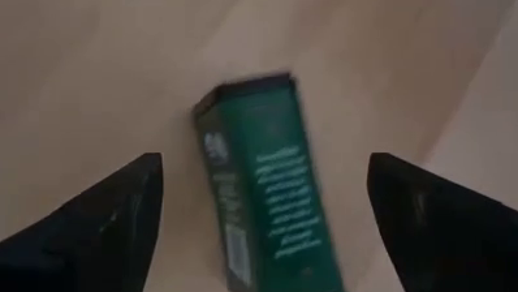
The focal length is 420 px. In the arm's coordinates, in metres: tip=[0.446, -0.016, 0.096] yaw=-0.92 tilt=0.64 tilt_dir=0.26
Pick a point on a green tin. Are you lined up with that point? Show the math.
Green tin: pixel (268, 196)
Going straight down, the gripper lands at: (230, 179)
Gap right in the picture ≈ 0.011 m
Gap up in the picture ≈ -0.006 m
Picture right, in the arm's axes = (cos(yaw), sin(yaw)) = (cos(-0.92), sin(-0.92)) = (0.606, -0.796)
Picture up, in the arm's axes = (-sin(yaw), cos(yaw)) = (0.796, 0.606)
Move = gap right * picture right + gap up * picture up = 0.011 * (0.606, -0.796) + (-0.006) * (0.796, 0.606) = (0.002, -0.012) m
New position = tip + move = (0.446, -0.016) + (0.002, -0.012) = (0.448, -0.028) m
Length of the move = sqrt(0.002^2 + (-0.012)^2) = 0.012 m
Lined up (within 0.02 m)? 0.012 < 0.02, so yes
